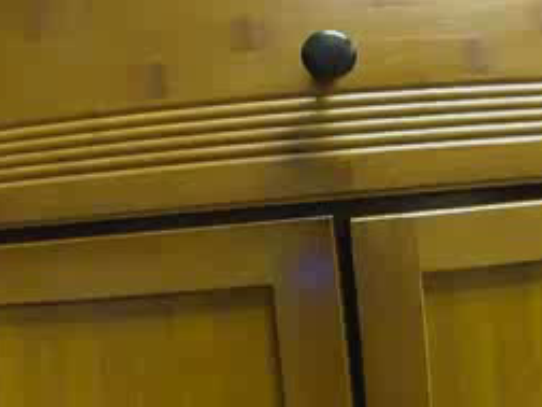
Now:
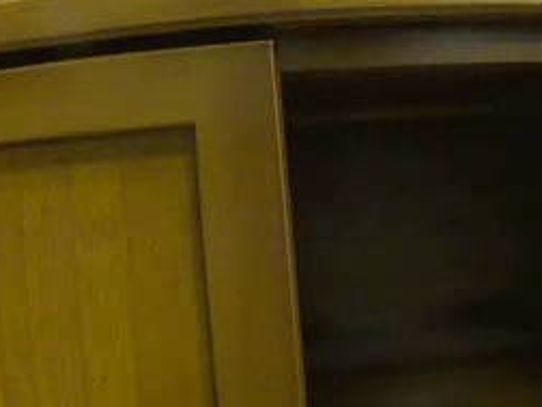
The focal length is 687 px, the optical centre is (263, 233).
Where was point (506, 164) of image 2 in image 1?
hidden
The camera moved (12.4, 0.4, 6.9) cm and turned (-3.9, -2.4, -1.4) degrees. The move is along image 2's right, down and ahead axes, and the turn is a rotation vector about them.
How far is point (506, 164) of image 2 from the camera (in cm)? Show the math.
Same point in image 1: hidden, so can't triangulate
Depth ≈ 61.2 cm
